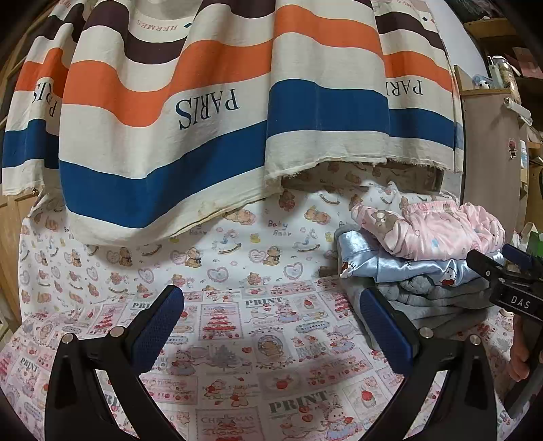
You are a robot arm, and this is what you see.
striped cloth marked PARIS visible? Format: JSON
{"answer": true}
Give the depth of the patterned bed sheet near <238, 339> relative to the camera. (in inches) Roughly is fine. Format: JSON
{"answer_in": 8}
